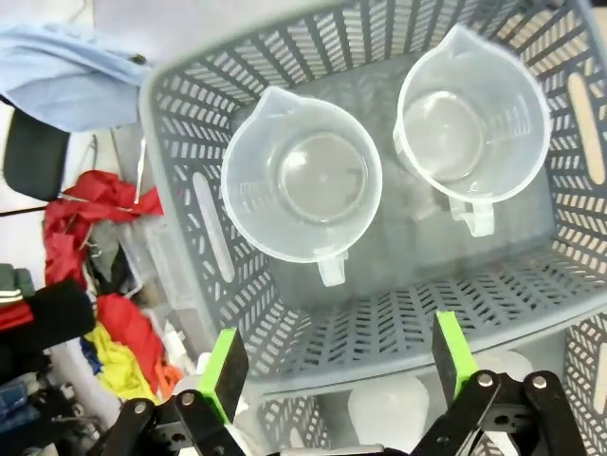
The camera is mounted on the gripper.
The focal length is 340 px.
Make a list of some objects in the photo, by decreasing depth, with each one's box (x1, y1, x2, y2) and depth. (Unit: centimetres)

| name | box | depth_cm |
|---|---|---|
| black cloth | [86, 247, 131, 295] | 124.5 |
| orange cloth | [155, 360, 183, 400] | 121.3 |
| red cloth | [97, 294, 163, 392] | 121.2 |
| yellow cloth | [85, 321, 159, 404] | 117.0 |
| red cloth | [44, 170, 162, 288] | 114.9 |
| black cloth | [0, 279, 96, 358] | 97.7 |
| light blue cloth | [0, 24, 150, 132] | 80.5 |
| white plastic container | [221, 86, 382, 286] | 30.6 |
| white plastic container | [348, 374, 430, 453] | 27.4 |
| white plastic container | [393, 24, 550, 237] | 26.9 |
| gray plastic basket | [140, 0, 607, 395] | 23.6 |

